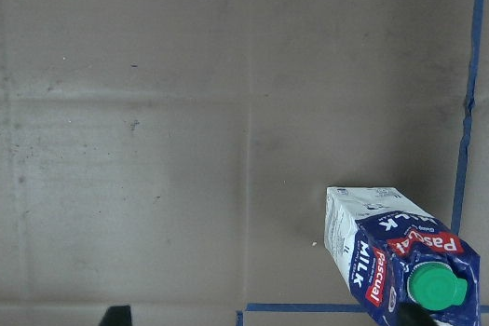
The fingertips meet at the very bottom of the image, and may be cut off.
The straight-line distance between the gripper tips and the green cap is 7.0 inches.
